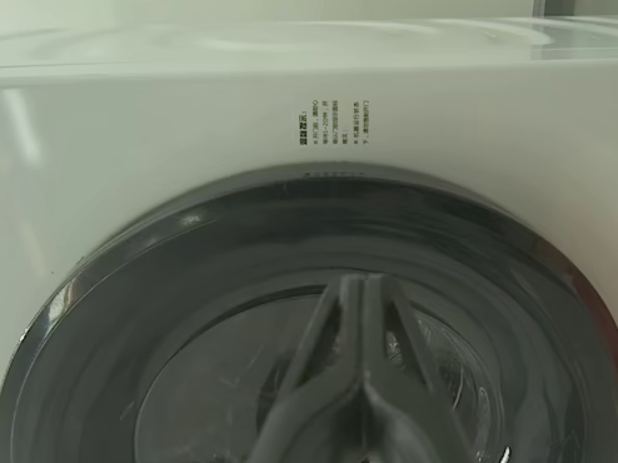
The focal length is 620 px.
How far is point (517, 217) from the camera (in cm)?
44.1
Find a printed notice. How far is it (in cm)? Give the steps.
Position in the image: (332, 119)
Endpoints: (297, 122), (370, 122)
Apparent size = 370 − 297 = 73 px
True size ≈ 4.8 cm
Distance = focal length × true size / apparent size = 620 × 4.8 / 73 = 40.8 cm
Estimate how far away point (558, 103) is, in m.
0.421
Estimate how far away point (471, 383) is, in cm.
50.7
